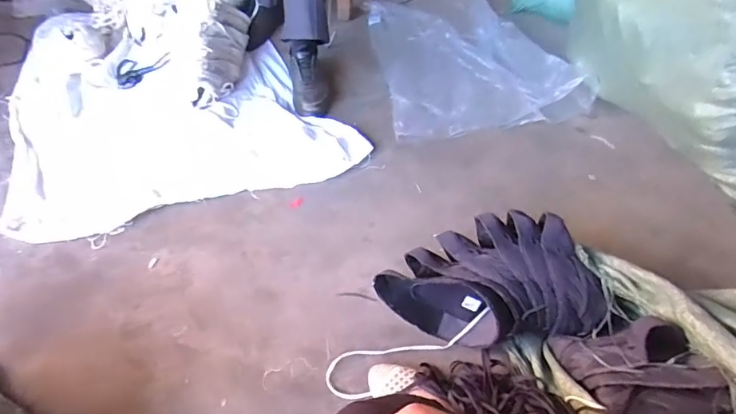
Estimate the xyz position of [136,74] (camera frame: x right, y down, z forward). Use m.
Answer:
(-0.699, -0.398, 1.377)

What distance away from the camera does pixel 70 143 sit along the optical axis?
1182mm

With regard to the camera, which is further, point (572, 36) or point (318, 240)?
point (572, 36)

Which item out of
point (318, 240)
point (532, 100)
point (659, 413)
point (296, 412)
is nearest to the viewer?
point (659, 413)

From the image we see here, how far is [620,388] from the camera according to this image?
664mm

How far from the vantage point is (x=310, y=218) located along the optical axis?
1.027 metres

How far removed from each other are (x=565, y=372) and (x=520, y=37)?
1.109 m

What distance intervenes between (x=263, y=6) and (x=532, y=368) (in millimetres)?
1268

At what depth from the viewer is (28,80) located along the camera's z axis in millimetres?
1351

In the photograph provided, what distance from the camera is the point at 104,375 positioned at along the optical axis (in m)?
0.791

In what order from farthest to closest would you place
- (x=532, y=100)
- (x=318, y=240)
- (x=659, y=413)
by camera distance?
1. (x=532, y=100)
2. (x=318, y=240)
3. (x=659, y=413)

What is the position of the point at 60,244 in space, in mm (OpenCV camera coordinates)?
(-657, 79, 975)

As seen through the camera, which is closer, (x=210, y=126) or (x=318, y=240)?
(x=318, y=240)

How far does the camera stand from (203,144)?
1167mm

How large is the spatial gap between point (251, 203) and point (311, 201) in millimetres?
142

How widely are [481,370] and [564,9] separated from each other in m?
1.195

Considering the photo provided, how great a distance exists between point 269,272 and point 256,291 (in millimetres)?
46

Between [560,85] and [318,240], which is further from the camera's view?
[560,85]

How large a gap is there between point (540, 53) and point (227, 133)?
967 millimetres

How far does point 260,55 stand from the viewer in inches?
57.28

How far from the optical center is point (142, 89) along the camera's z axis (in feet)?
4.383

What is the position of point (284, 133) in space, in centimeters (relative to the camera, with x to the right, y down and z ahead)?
(-21.6, -19.1, 118.4)

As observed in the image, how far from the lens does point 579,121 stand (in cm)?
134.8
